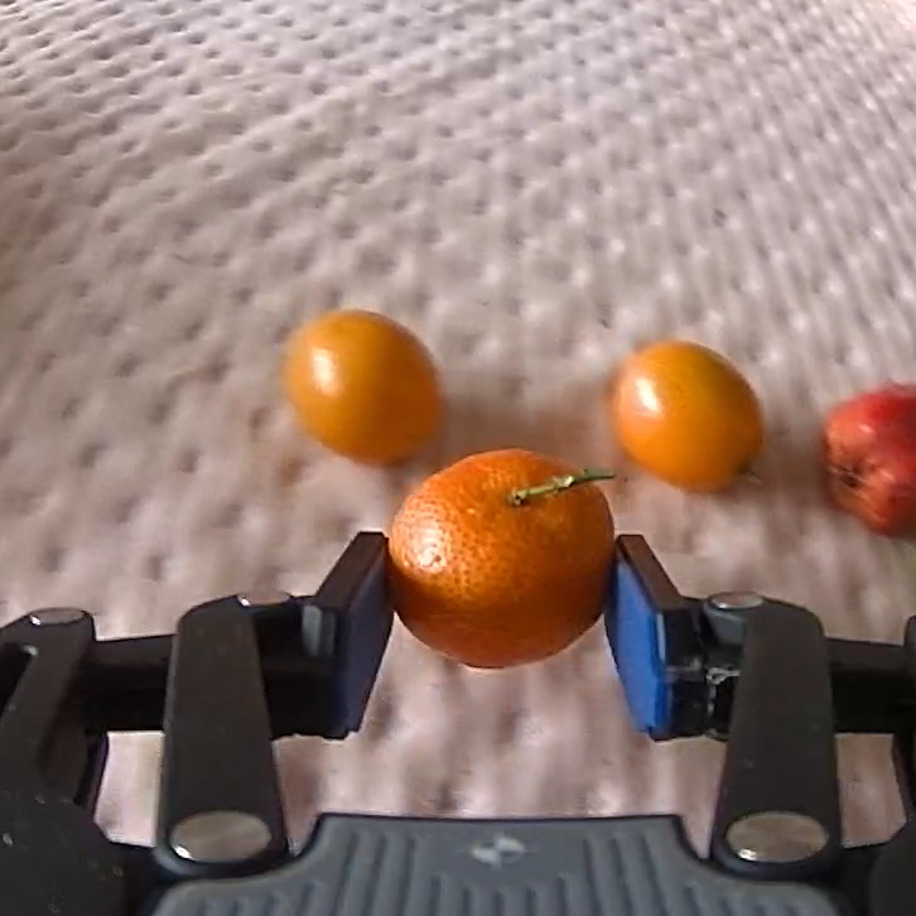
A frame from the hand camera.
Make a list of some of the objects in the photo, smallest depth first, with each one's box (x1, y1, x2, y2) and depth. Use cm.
small orange fruit: [389, 449, 614, 669], 13.5 cm
small orange fruit: [612, 341, 763, 491], 20.1 cm
small orange fruit: [284, 310, 442, 466], 20.1 cm

